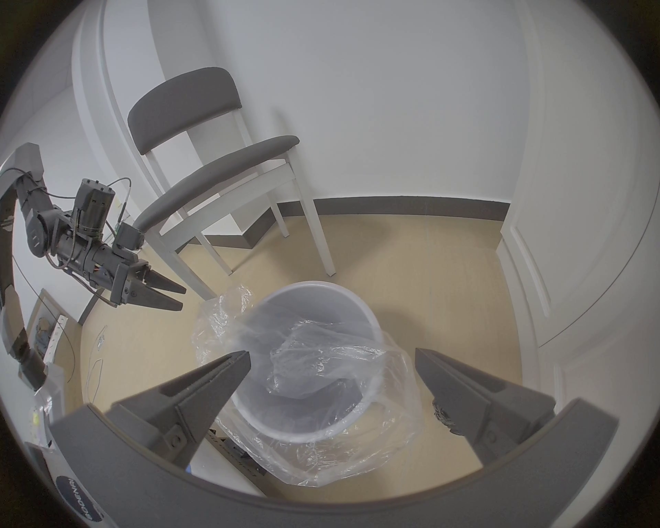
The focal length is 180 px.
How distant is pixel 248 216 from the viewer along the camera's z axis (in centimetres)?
82.2

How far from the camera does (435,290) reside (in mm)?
478

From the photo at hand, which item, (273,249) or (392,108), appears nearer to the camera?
(392,108)

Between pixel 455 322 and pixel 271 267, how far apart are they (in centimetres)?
67.9

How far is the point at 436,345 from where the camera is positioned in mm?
377

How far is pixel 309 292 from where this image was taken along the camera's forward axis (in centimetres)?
29.7

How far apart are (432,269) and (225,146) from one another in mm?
964

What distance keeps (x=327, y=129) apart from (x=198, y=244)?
1119 mm

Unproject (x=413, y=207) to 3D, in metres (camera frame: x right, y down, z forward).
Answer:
(0.366, -0.251, 0.725)

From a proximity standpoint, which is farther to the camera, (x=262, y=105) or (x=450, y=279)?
(x=262, y=105)

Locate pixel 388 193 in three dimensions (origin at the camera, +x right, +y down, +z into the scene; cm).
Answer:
(25.5, -31.0, 72.7)

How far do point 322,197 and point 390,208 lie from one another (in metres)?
0.33

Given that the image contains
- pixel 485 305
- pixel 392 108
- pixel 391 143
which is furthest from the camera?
pixel 391 143

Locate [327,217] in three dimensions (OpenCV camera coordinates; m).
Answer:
(-0.012, -0.242, 0.898)

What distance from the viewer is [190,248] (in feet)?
3.65

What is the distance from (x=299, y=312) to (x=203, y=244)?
0.57 m

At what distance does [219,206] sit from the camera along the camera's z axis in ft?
1.02

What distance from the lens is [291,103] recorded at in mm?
549

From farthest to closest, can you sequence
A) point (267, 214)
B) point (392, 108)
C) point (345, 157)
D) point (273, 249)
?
1. point (267, 214)
2. point (273, 249)
3. point (345, 157)
4. point (392, 108)

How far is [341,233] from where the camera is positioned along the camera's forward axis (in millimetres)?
774

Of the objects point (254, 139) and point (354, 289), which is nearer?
point (354, 289)

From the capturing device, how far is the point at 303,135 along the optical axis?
646mm

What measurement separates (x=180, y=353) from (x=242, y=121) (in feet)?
2.93
